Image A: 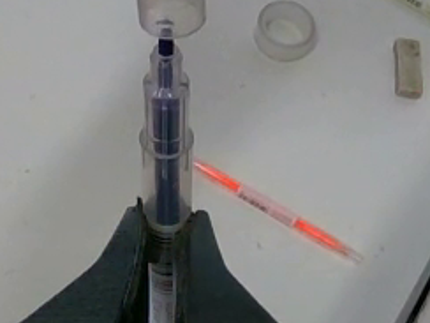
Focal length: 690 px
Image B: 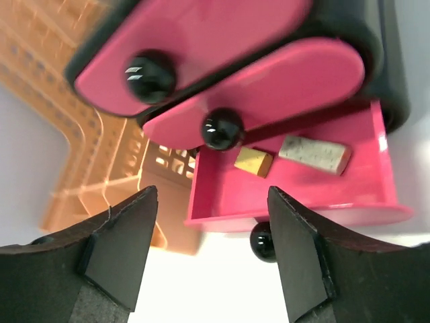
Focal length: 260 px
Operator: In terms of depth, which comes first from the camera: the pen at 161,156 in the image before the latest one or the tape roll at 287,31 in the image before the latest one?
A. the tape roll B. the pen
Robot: B
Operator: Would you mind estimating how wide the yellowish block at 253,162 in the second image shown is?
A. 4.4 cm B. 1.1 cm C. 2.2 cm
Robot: C
